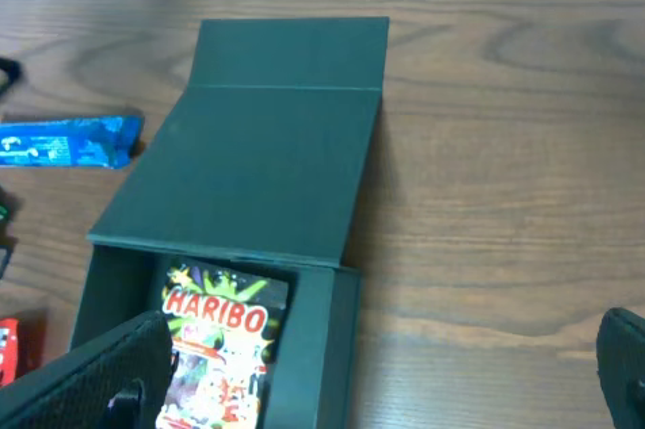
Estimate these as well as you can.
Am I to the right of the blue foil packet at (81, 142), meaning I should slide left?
Yes

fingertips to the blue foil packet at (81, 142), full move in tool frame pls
Left 28.1 cm, down 6.4 cm, forward 31.6 cm

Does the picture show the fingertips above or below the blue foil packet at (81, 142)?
Below

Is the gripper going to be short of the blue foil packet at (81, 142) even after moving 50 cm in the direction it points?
No

